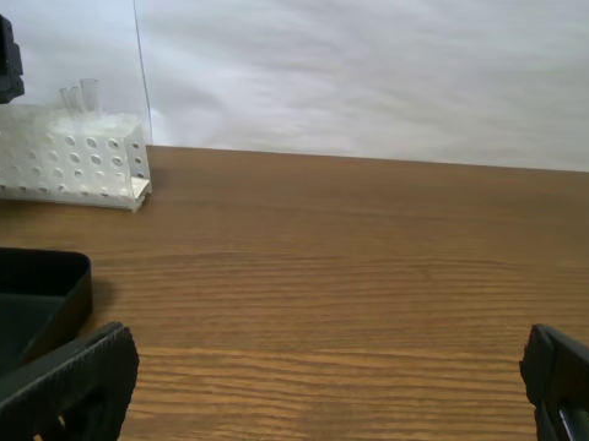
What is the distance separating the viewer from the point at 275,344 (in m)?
0.32

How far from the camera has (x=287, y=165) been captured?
60.0cm

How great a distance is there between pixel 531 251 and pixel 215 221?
366 mm

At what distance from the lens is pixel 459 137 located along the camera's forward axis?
62.0 centimetres

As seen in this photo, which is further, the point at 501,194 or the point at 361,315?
the point at 501,194

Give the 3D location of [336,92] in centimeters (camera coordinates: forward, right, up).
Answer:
(58.6, 6.3, 18.8)

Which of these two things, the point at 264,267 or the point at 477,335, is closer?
the point at 477,335

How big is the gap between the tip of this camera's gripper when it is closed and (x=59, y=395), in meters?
0.06

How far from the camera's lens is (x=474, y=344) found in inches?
12.72

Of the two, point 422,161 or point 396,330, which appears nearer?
point 396,330

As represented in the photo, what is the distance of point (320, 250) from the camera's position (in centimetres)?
42.6

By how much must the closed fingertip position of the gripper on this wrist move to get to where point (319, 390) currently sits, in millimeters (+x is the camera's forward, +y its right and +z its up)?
(185, 10, -90)

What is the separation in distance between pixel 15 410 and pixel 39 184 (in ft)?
1.50

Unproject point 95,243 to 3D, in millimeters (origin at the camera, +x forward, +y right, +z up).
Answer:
(418, -198, -23)

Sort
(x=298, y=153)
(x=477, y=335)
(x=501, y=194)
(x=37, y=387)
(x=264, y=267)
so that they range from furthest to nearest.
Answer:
(x=298, y=153)
(x=501, y=194)
(x=264, y=267)
(x=477, y=335)
(x=37, y=387)

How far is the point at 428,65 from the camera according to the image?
1.849ft

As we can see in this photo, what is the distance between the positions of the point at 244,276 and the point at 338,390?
5.72 inches

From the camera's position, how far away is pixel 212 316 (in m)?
0.34

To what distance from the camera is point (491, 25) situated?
533 millimetres

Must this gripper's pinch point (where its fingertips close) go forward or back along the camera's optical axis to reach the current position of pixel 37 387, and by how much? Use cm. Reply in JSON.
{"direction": "back", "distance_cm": 2.4}

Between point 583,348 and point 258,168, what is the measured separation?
0.53 meters

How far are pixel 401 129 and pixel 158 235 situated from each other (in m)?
0.39

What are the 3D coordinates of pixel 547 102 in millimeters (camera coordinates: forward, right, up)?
(587, 391, 183)

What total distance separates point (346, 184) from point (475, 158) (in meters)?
0.24

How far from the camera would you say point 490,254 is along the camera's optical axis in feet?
1.42

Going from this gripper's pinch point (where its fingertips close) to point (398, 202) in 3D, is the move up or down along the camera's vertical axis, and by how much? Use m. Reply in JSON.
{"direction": "up", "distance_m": 0.055}

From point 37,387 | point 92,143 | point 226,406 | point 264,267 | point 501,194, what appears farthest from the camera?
point 501,194
